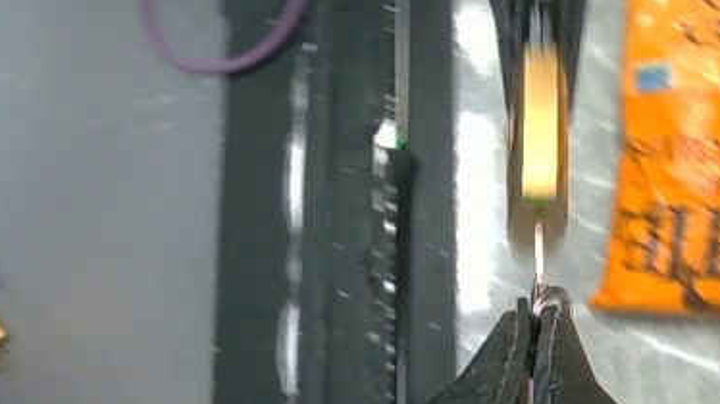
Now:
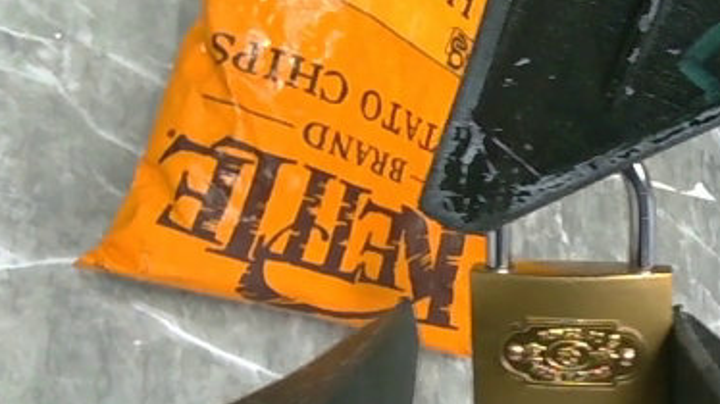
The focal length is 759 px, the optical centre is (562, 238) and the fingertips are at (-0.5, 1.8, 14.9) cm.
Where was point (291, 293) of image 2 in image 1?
out of view
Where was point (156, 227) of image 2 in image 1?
[623, 272]
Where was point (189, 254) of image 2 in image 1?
[646, 286]
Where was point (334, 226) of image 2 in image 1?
out of view
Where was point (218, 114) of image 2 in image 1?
[642, 190]
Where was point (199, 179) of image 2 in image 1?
[639, 235]
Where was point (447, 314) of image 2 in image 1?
out of view
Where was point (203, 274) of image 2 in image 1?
[657, 298]
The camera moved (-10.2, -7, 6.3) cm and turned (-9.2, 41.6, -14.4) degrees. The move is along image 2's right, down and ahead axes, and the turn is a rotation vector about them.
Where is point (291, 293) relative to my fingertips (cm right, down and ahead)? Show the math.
In image 1: out of view, so can't triangulate
Depth by eye ~ 30.2 cm
Right of the camera = (x - centre x) * depth / focal length = (291 - 562) * 30.2 / 759 = -10.8 cm
Down from the camera = (y - centre y) * depth / focal length = (293 - 238) * 30.2 / 759 = 2.2 cm
Offset = (right, down, depth) - fingertips = (-10.8, 2.2, 30.2) - (-0.5, 1.8, 14.9) = (-10.3, 0.4, 15.3) cm
Between the fingers? no
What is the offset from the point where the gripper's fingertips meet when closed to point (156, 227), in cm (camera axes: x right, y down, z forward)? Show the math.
In image 1: (623, 272)
Lens distortion: small
Corrected for the turn = (623, 272) rotated by (9.2, -41.6, 14.4) degrees = (-1, 71)
Disparity in x = -1 - 156 = -157 px
Pixels from centre = -1 - 562 = -563 px
Depth = (focal length * move right - pixels from centre * move ahead) / disparity = (759 * (-10.2) - (-563) * 6.3) / (-157) = (-7741.8 - (-3546.9)) / (-157) = -4194.9 / (-157) = 26.7 cm
Right of the camera = (x - centre x) * depth / focal length = (156 - 562) * 26.7 / 759 = -14.3 cm
Down from the camera = (y - centre y) * depth / focal length = (227 - 238) * 26.7 / 759 = -0.4 cm
Offset = (right, down, depth) - fingertips = (-14.3, -0.4, 26.7) - (-0.5, 1.8, 14.9) = (-13.8, -2.2, 11.8) cm
Between the fingers? no
